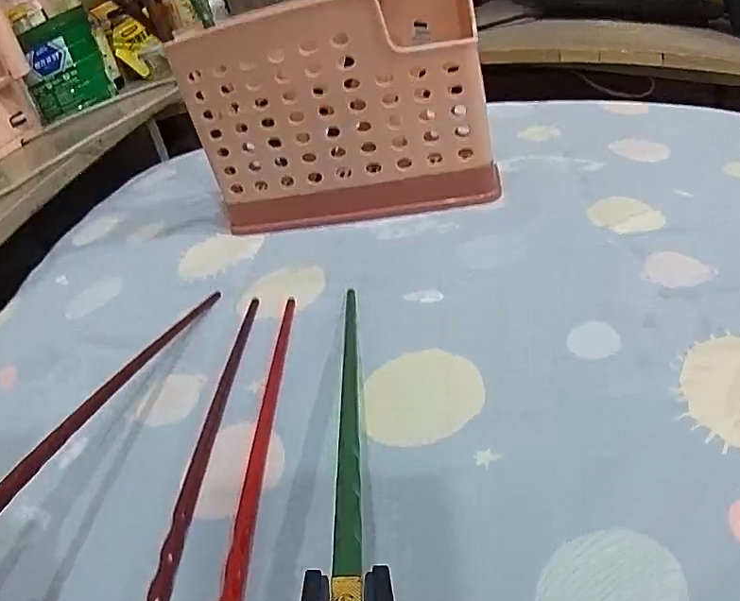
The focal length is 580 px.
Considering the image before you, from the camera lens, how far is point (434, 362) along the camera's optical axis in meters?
0.250

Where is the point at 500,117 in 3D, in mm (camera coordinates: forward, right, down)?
(492, 112, -165)

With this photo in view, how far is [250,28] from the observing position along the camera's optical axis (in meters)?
0.312

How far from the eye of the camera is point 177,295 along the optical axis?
350mm

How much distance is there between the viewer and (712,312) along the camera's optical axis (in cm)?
24.2

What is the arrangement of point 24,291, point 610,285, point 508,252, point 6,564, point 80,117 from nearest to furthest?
1. point 6,564
2. point 610,285
3. point 508,252
4. point 24,291
5. point 80,117

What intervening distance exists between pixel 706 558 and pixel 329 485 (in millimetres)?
137

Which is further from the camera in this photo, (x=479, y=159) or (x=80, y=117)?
(x=80, y=117)

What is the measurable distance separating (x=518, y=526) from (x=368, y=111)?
25.0 centimetres

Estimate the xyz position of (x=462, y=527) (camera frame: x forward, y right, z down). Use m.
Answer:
(0.182, 0.031, 0.074)

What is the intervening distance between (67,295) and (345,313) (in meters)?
0.242

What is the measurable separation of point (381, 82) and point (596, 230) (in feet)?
0.481

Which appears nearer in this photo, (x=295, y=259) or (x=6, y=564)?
(x=6, y=564)

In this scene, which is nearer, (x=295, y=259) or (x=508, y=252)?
(x=508, y=252)

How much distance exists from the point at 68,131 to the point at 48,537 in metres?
0.574

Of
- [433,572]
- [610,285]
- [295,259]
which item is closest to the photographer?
[433,572]

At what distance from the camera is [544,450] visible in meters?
0.201

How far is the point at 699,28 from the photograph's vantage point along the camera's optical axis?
67.8 centimetres

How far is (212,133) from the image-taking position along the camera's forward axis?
0.365 metres

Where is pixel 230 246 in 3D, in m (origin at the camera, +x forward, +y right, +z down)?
(0.388, -0.093, -0.039)

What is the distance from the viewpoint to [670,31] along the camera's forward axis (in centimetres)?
65.1

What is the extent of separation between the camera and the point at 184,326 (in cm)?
31.8

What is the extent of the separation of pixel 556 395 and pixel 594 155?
0.808ft
